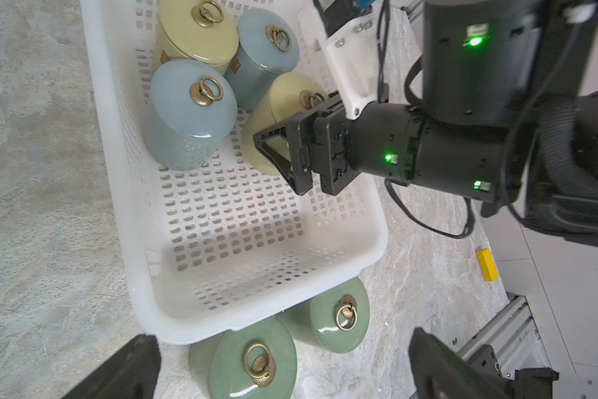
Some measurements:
Right now, the white basket @ 233,248 is 9.4 in from the gripper tips.
From the hand's current position, the green canister @ 328,322 is to the right.
The distance between the lens and the green canister @ 328,322 is 10.6 in.
